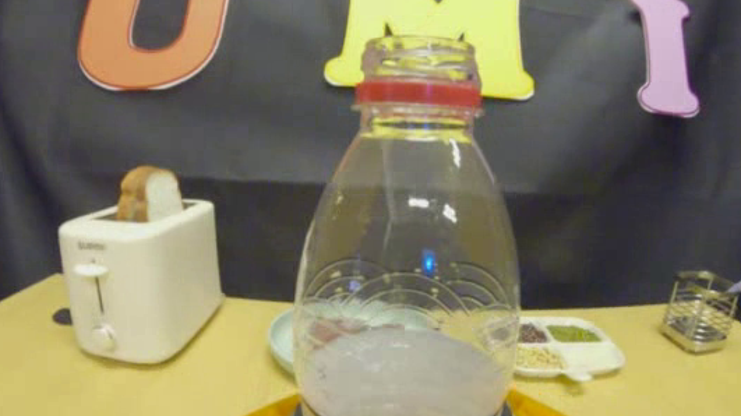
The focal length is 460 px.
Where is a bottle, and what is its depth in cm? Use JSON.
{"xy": [410, 258], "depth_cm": 10.0}
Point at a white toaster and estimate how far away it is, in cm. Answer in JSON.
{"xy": [137, 265], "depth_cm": 34.5}
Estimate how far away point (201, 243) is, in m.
0.476
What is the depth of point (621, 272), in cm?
72.5
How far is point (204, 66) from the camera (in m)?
0.580
